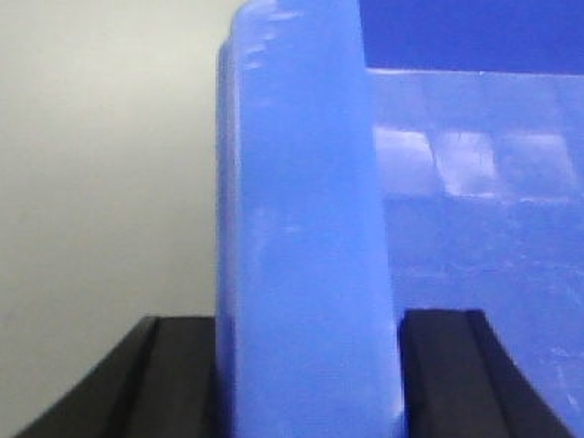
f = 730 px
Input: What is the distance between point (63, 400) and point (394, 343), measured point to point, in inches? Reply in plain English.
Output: Between point (63, 400) and point (394, 343), the distance is 1.5 inches.
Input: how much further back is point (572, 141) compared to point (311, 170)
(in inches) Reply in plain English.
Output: Point (572, 141) sits deeper in the scene than point (311, 170), by 8.6 inches.
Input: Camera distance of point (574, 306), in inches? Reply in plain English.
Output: From the viewpoint of this photo, point (574, 306) is 11.3 inches away.
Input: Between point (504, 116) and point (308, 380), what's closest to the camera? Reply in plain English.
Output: In the comparison between point (504, 116) and point (308, 380), the closer to the camera is point (308, 380).
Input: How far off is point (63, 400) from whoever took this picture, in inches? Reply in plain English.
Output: Seen from the camera, point (63, 400) lies at a depth of 3.5 inches.
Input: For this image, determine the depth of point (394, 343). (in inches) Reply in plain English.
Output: The distance between the lens and point (394, 343) is 3.4 inches.
